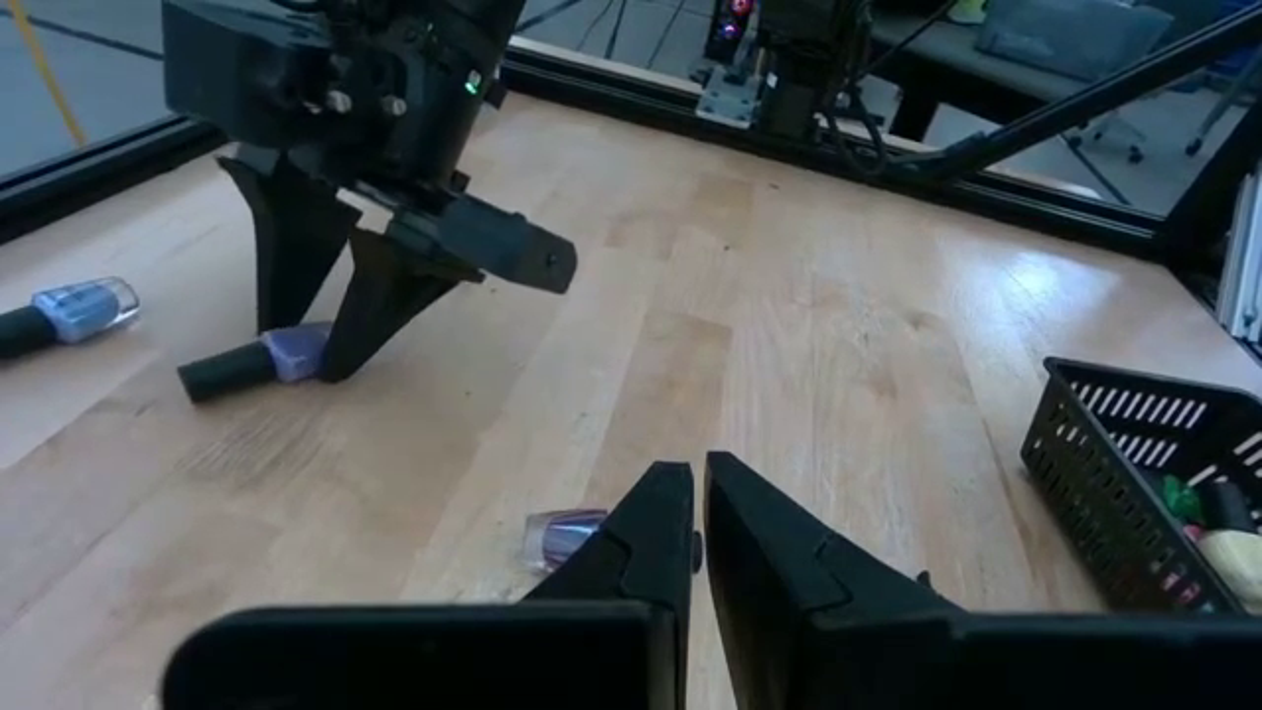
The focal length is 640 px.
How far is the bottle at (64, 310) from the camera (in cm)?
26.3
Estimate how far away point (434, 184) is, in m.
0.240
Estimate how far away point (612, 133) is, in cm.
56.2
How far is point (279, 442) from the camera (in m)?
0.246
